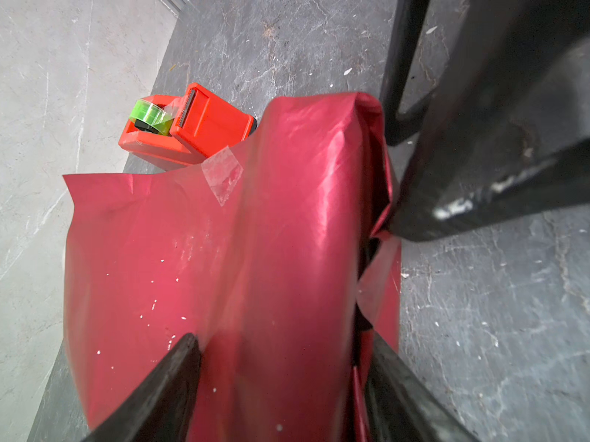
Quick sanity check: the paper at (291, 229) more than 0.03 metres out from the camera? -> yep
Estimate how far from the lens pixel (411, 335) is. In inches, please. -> 4.8 inches from the camera.
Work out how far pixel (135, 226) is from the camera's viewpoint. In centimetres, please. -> Somewhere near 15.0 centimetres.
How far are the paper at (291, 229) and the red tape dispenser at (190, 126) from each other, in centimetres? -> About 16.3 centimetres.
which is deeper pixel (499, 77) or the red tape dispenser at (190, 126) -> I think the red tape dispenser at (190, 126).
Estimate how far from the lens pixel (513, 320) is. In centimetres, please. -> It's 10.6 centimetres away.
